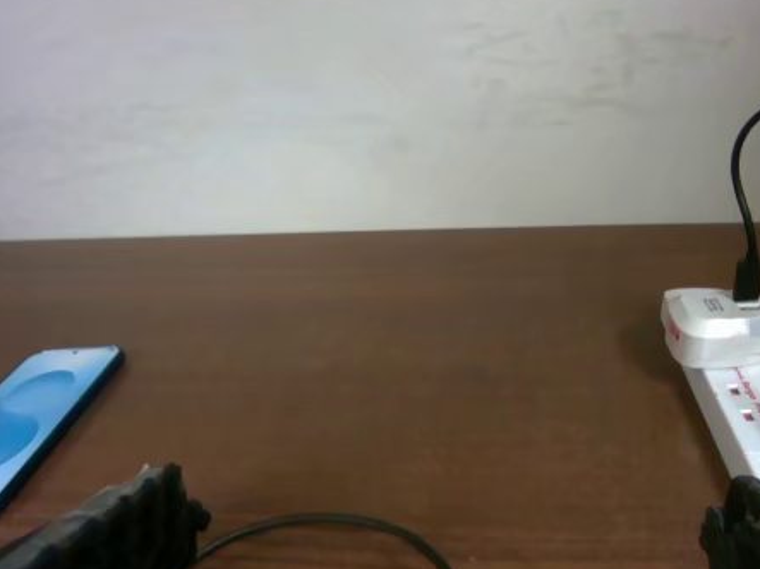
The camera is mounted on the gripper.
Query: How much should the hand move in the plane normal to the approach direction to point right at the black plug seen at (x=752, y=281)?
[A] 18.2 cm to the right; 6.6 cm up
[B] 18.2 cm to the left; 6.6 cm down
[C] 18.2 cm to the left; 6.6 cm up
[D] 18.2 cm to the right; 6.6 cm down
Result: D
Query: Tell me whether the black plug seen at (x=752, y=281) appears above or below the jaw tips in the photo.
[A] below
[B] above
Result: B
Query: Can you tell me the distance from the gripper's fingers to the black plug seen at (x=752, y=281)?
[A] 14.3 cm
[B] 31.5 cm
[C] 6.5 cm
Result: B
